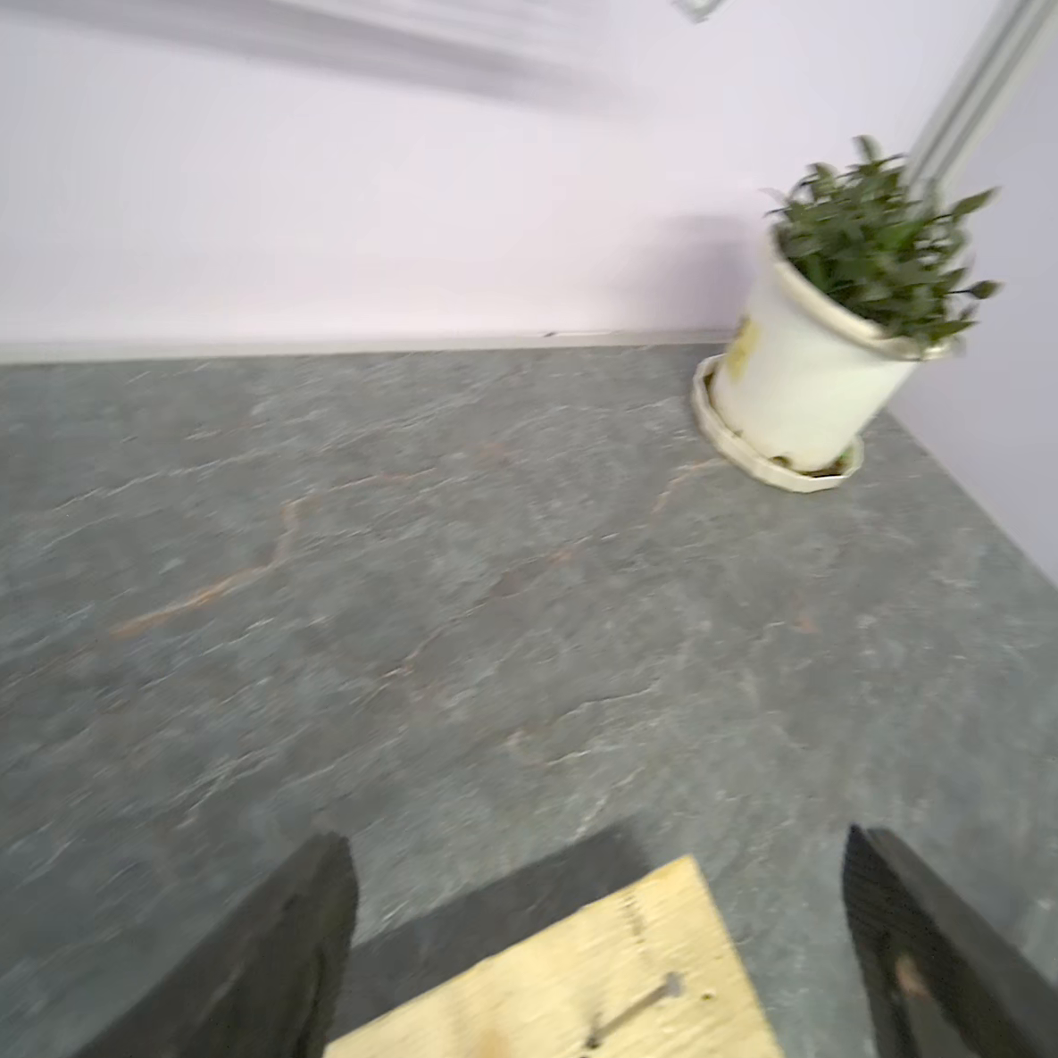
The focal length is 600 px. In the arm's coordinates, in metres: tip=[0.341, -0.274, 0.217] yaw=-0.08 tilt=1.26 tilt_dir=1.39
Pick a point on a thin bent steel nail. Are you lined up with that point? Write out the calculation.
Thin bent steel nail: pixel (637, 1006)
Going straight down, the gripper lands at: (445, 1022)
Error right in the image ~ 0.070 m
Error up in the image ~ 0.007 m
Image right, in the arm's axes = (cos(yaw), sin(yaw)) = (cos(-0.08), sin(-0.08)) = (0.997, -0.080)
Image up, in the arm's axes = (-sin(yaw), cos(yaw)) = (0.080, 0.997)
Move = error right * image right + error up * image up = 0.070 * (0.997, -0.080) + 0.007 * (0.080, 0.997) = (0.070, 0.001) m
Goal = tip + move = (0.341, -0.274) + (0.070, 0.001) = (0.411, -0.273) m
Length of the move = sqrt(0.070**2 + 0.001**2) = 0.070 m
Lined up (within 0.02 m)? 0.070 >= 0.02, so no
